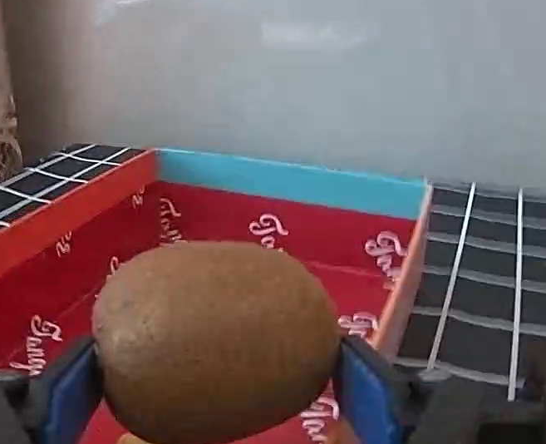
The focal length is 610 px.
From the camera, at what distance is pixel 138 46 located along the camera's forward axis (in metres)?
0.607

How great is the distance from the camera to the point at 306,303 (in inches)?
4.47

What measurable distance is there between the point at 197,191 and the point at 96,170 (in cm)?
19.2

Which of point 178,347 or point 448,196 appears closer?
point 178,347

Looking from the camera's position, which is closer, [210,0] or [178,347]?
[178,347]

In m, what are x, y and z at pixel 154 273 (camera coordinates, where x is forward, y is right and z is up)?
(0.113, -0.022, -0.010)

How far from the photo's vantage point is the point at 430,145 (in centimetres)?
54.0

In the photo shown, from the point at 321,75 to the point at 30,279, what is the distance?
347 millimetres

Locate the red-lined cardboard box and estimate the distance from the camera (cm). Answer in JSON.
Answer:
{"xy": [2, 257], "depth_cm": 27.6}

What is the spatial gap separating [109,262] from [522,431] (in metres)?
0.309

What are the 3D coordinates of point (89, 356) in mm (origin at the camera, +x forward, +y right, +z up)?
(109, -34, -25)

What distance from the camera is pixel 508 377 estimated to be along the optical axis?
275mm

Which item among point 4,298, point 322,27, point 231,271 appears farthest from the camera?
point 322,27

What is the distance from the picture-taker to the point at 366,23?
52.0 cm

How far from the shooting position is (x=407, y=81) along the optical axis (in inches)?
20.72

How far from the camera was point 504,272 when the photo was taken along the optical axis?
367 mm

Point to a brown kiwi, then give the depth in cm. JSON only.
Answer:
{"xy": [218, 344], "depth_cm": 10.5}

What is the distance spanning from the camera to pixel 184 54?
23.36 inches

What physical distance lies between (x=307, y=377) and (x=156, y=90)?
549 millimetres
